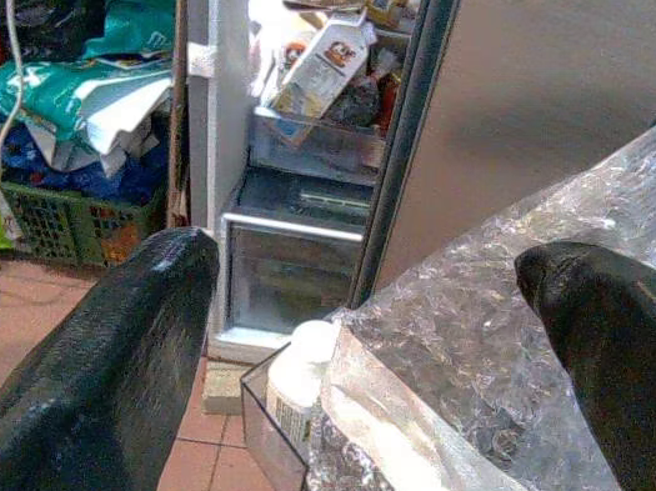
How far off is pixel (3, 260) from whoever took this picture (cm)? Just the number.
103.7

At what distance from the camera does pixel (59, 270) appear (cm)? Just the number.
104.0

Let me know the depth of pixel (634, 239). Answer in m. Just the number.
0.097

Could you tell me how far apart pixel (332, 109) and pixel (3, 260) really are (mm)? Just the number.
775

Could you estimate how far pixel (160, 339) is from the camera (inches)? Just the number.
2.8

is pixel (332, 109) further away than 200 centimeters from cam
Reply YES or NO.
NO.

